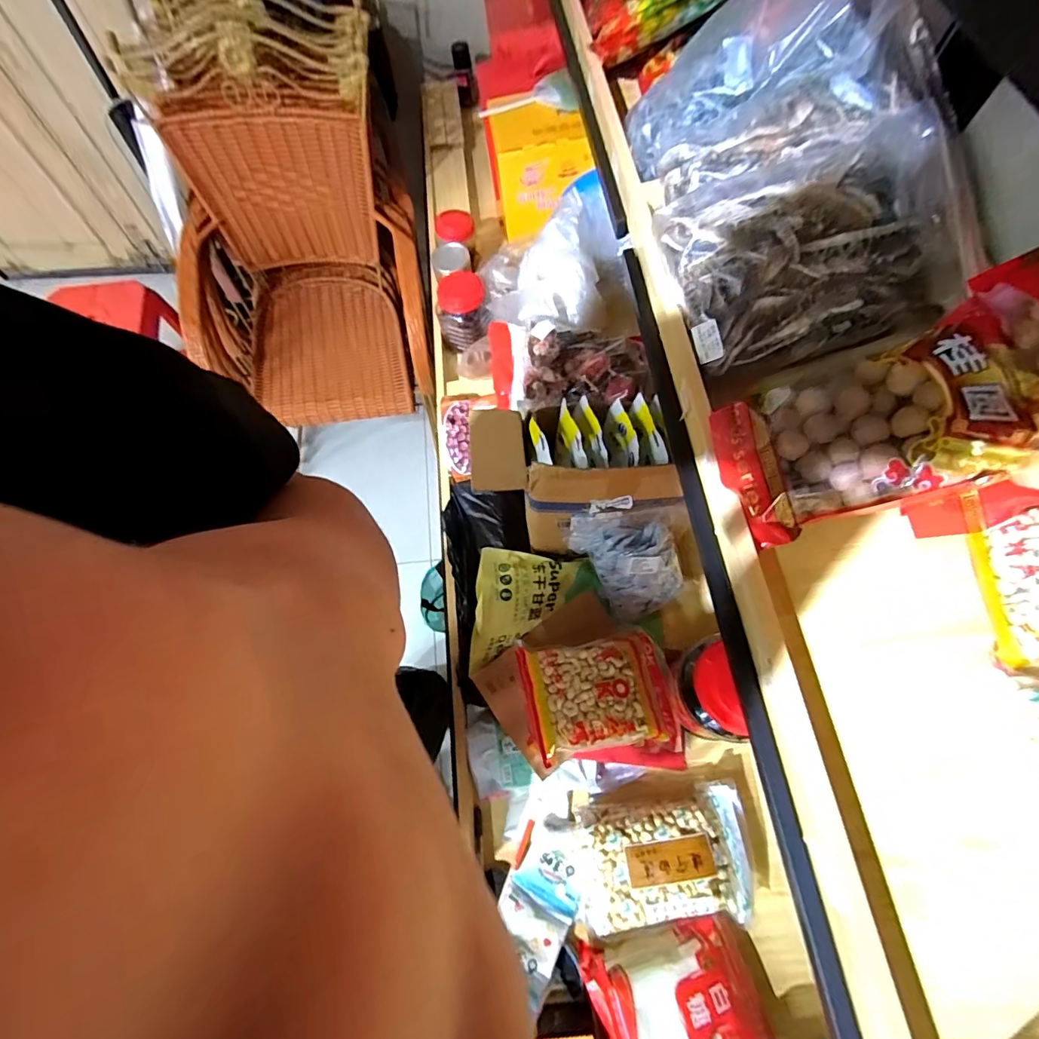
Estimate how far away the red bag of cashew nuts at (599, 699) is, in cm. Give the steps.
Endpoints: (524, 701), (675, 702)
True size ≈ 20.6 cm
Apparent size = √((675 − 524)² + (702 − 701)²) = 151 px
Focal length ≈ 490 px
Depth = focal length × true size / apparent size = 490 × 20.6 / 151 = 66.8 cm
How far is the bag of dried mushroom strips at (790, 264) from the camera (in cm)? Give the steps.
Endpoints: (674, 280), (965, 184)
True size ≈ 31.8 cm
Apparent size = √((965 − 674)² + (280 − 184)²) = 306 px
Depth = focal length × true size / apparent size = 490 × 31.8 / 306 = 50.9 cm
